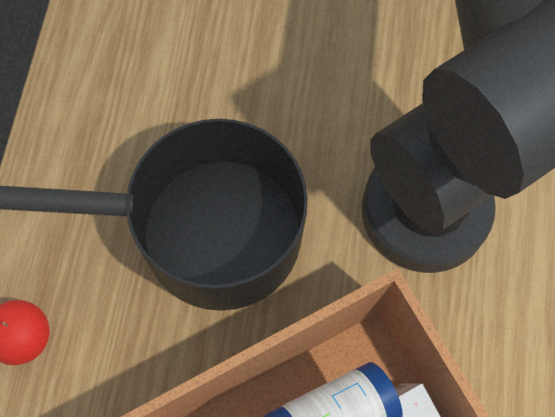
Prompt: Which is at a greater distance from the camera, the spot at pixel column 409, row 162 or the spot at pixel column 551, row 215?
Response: spot at pixel column 551, row 215

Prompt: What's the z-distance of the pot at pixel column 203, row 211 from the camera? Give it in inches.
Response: 34.1

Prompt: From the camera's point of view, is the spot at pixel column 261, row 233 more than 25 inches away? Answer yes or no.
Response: yes

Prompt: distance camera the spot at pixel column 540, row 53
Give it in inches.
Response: 20.8

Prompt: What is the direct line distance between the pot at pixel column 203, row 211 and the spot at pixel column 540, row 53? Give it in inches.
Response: 16.9

